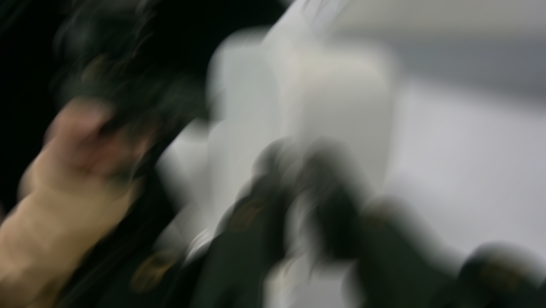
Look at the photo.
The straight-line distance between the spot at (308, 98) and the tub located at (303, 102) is 0.3 cm.
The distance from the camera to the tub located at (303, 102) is 11.0 cm.
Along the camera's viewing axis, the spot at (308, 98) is 11.1 cm out.
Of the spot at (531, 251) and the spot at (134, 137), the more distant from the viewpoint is the spot at (134, 137).
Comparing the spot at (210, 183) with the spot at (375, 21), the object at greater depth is the spot at (210, 183).
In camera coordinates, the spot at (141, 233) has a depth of 37.9 cm.
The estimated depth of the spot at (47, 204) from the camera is 27.4 cm.
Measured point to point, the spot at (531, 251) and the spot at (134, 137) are 25.0 cm apart.
